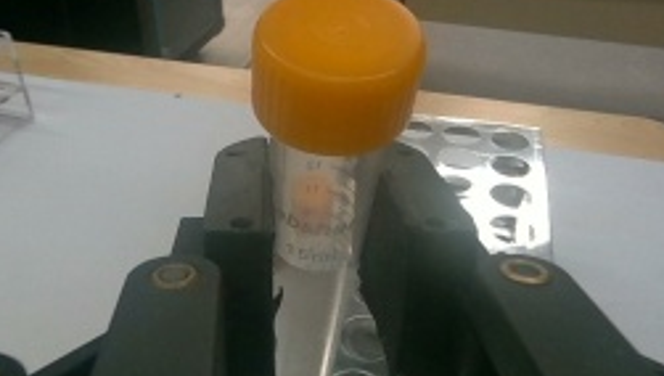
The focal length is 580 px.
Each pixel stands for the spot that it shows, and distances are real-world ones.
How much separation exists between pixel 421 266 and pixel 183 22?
74.91 inches

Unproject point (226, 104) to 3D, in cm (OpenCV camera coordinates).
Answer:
(-8.8, -6.8, 46.8)

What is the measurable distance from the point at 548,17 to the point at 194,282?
1.558m

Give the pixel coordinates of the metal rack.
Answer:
(493, 157)

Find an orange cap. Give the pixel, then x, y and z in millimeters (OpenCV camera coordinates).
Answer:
[337, 70], at (0, -11, 57)

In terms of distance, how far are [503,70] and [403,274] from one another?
2141mm

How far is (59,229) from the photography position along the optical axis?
340 mm

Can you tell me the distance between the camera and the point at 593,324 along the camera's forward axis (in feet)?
0.211

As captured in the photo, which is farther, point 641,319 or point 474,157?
point 641,319

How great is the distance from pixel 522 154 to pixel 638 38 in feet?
4.435

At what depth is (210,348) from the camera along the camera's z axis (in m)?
0.058

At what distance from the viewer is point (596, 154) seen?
1.404 feet

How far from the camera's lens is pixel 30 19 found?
1.410 metres

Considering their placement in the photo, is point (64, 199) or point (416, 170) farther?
point (64, 199)

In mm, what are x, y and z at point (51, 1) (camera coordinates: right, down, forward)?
(-739, -492, 1448)

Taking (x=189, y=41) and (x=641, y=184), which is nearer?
(x=641, y=184)

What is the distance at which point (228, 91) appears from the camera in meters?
0.528

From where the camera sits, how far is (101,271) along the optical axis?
0.314 m

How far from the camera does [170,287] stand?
0.221 ft
